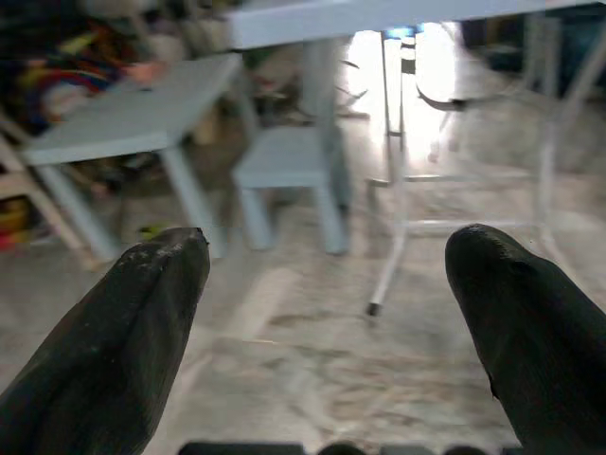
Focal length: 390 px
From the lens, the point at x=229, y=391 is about 0.89 m away.
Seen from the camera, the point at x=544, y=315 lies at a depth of 0.07 m.
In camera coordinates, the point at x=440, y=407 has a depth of 0.81 m.
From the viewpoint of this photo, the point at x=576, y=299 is 0.07 m away.
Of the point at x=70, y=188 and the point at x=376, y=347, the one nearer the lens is the point at x=376, y=347.
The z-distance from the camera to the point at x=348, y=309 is 1.01 m.
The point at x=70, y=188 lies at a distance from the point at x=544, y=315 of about 1.37 m.
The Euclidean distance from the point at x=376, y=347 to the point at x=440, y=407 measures 0.18 m.
